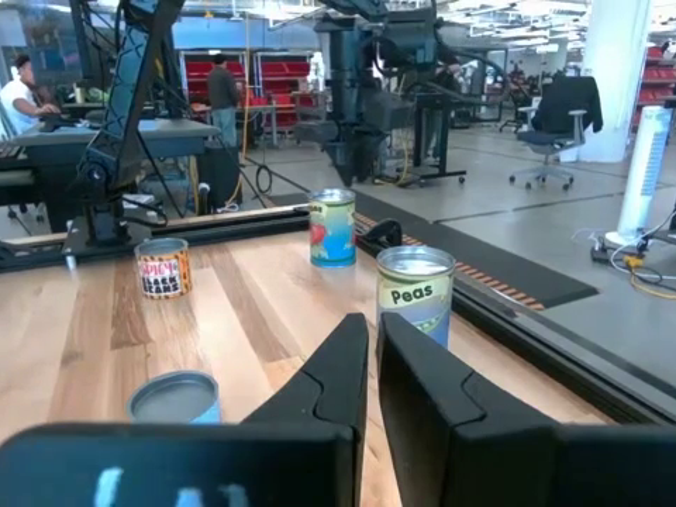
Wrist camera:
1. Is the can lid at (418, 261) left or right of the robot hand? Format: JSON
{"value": "right"}
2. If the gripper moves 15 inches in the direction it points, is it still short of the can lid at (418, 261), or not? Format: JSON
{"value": false}
